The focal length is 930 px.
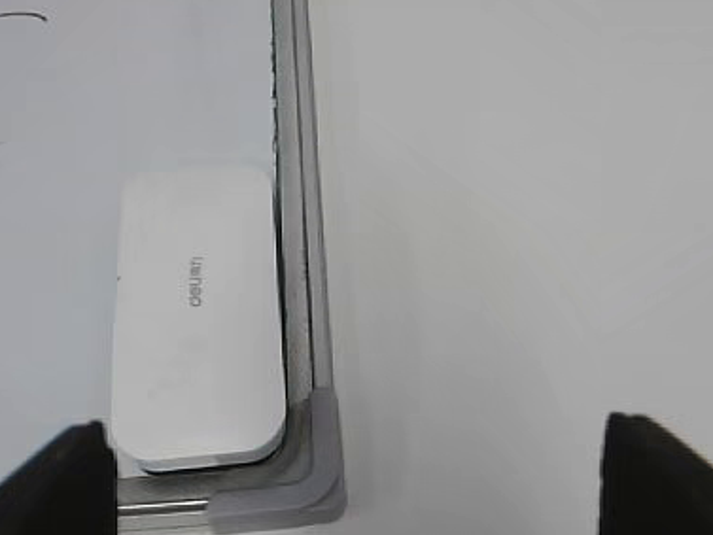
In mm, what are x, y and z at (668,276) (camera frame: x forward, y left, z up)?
(387, -130, -4)

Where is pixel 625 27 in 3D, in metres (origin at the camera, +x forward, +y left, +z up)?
(0.479, -0.137, 0.123)

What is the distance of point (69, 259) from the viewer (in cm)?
38.9

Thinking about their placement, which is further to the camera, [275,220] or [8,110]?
[8,110]

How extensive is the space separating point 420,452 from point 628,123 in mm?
197

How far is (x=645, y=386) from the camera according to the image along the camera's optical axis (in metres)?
0.36

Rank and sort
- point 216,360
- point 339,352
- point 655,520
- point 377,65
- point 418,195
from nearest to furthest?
point 655,520
point 216,360
point 339,352
point 418,195
point 377,65

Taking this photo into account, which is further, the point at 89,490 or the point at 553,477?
the point at 553,477

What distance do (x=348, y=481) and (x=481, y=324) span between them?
3.37 inches

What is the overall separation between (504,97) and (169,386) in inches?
8.82

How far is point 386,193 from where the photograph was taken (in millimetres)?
416

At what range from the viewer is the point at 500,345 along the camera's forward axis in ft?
1.21

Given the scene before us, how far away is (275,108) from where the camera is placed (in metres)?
0.43

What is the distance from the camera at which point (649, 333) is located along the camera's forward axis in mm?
371

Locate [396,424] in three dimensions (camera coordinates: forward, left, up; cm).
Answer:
(34.8, -1.5, -5.9)

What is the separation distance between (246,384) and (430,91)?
197mm

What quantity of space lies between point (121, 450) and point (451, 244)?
0.16m

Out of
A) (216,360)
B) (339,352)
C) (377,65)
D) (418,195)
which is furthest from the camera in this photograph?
(377,65)

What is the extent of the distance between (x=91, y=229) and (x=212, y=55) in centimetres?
11.6

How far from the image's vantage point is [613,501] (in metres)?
0.11

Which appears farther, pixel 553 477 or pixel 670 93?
pixel 670 93

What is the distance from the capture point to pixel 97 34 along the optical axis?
1.550ft

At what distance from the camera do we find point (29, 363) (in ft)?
1.18
